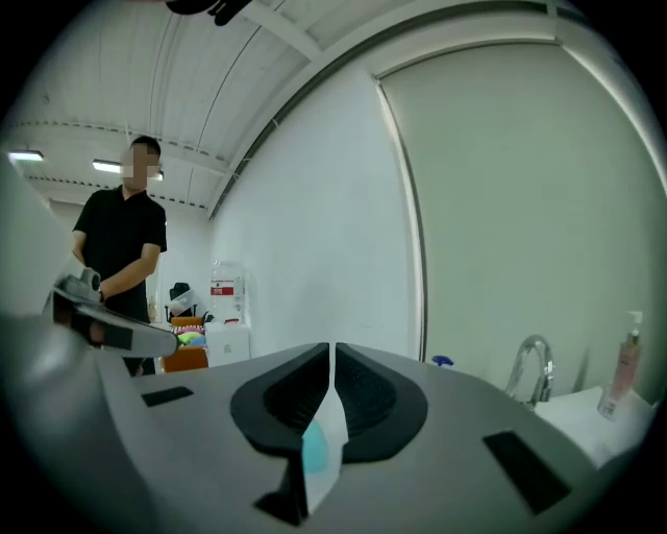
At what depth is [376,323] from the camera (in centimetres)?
43.7

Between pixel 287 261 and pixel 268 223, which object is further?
pixel 268 223

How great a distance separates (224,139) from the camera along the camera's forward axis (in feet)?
4.660

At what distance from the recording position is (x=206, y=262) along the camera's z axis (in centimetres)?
312.9

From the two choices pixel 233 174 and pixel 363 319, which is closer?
pixel 363 319

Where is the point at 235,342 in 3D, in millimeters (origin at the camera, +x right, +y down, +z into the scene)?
(-673, 524, 905)

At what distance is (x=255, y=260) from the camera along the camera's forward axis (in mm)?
1036

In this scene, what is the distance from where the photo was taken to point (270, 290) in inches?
33.47

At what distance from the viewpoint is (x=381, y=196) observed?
1.544ft

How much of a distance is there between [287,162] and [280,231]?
1.723 feet

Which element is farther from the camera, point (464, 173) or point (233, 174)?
point (233, 174)

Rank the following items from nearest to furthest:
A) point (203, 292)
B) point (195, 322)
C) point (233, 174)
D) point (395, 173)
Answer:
1. point (395, 173)
2. point (233, 174)
3. point (195, 322)
4. point (203, 292)

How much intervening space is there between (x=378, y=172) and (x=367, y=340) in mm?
551

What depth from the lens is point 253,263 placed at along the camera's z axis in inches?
41.36

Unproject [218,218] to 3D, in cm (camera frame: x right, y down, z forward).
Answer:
(-225.2, -91.7, 259.7)

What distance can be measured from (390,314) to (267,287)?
2.350 feet

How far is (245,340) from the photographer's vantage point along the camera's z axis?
954 mm

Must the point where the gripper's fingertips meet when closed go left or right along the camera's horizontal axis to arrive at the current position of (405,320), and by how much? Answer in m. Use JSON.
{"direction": "right", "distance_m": 0.199}

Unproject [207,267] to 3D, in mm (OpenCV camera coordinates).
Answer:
(-2974, 45, 3135)

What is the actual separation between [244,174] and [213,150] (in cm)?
65.0

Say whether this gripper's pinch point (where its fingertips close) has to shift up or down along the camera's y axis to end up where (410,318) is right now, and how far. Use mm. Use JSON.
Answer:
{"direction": "down", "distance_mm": 93}

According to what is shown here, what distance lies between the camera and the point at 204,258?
3.108 metres

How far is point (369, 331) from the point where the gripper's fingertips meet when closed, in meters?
0.389

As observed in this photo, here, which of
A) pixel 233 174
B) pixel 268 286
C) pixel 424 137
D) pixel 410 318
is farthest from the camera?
pixel 233 174

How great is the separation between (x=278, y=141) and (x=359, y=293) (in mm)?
1466

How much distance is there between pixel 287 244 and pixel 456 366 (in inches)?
34.88

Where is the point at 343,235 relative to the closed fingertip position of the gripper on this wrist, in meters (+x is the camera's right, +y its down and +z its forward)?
(0.040, -0.162, 0.448)
